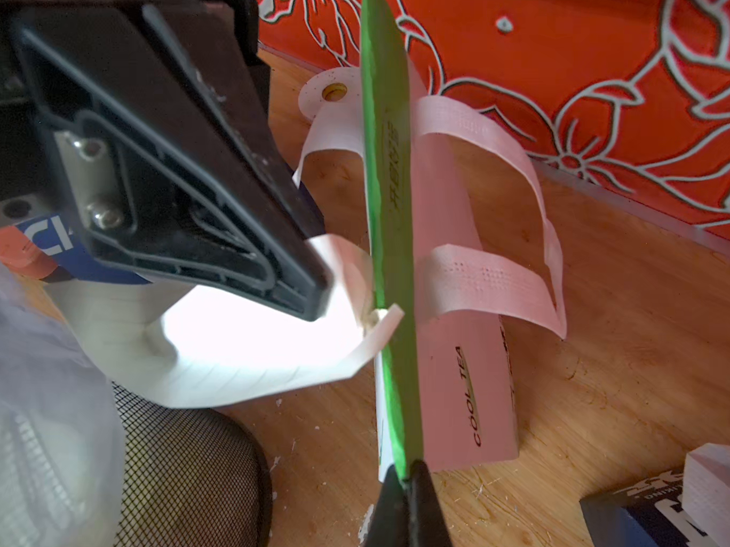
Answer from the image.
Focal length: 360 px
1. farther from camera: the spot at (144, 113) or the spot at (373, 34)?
the spot at (373, 34)
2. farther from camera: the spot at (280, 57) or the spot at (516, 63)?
the spot at (280, 57)
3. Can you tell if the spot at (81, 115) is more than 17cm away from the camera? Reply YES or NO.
NO
